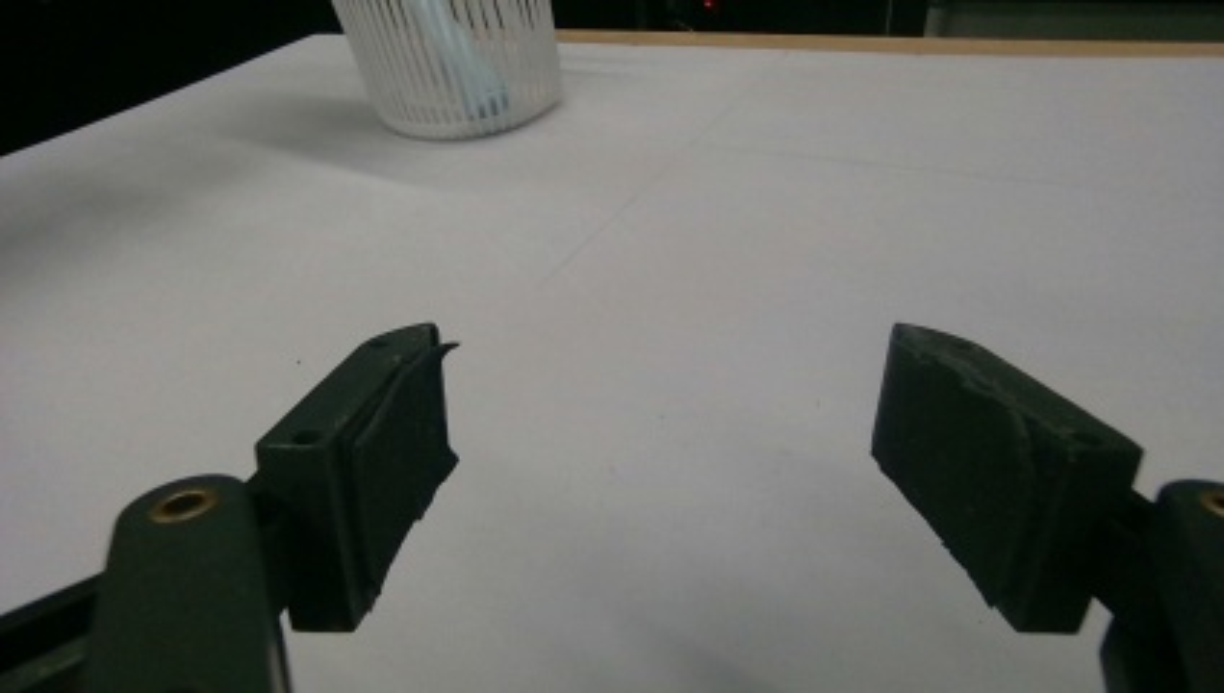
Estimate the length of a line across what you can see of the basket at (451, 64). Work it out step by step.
True span ≈ 11.9 cm
Edges: (359, 70), (561, 70)
Span in pixels = 561 − 359 = 202 px
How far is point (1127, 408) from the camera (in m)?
0.170
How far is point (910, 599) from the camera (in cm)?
13.9
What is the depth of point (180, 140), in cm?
44.5
